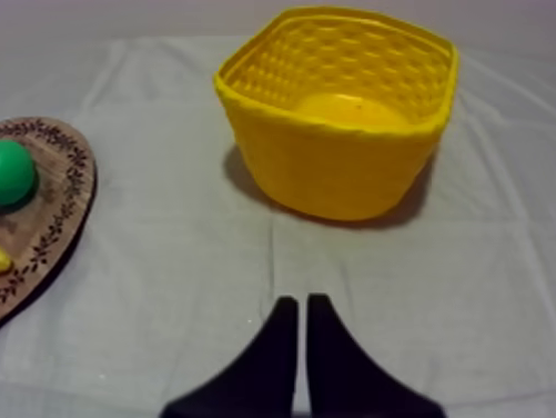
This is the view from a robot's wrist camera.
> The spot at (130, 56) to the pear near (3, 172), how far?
The distance is about 29.5 centimeters.
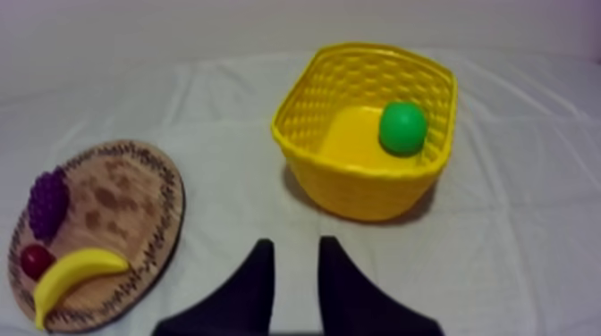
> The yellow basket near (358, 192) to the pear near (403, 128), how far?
The distance is about 12.9 centimeters.
